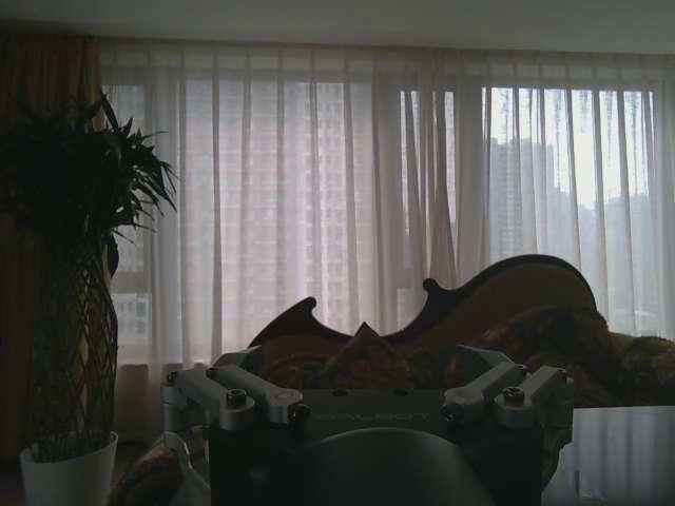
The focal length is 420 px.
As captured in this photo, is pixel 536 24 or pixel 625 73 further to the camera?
pixel 625 73

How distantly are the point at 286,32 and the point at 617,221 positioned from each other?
2.306m

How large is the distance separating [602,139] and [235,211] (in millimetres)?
2341

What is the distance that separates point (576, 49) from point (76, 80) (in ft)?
9.365

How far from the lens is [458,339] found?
1809 mm

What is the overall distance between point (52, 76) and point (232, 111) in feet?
3.121

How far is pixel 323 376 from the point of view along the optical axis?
151.1cm

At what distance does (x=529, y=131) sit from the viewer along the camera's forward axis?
2.600m

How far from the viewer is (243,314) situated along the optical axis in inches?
94.87

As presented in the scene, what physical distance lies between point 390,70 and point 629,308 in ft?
6.907

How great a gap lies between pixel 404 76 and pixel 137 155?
163.1cm

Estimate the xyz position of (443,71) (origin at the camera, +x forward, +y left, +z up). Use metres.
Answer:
(2.565, -0.654, 1.153)

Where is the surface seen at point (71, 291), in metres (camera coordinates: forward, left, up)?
(1.614, 1.050, -0.139)

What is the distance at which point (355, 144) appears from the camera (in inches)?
98.18

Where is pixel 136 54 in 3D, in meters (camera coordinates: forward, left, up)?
(2.391, 1.173, 1.175)

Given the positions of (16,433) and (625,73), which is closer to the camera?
(16,433)

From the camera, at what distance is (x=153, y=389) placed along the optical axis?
2.308 m

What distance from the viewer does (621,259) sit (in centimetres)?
258.4

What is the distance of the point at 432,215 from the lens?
2518mm

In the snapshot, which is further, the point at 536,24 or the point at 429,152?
the point at 429,152

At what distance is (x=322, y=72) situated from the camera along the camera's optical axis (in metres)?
2.488
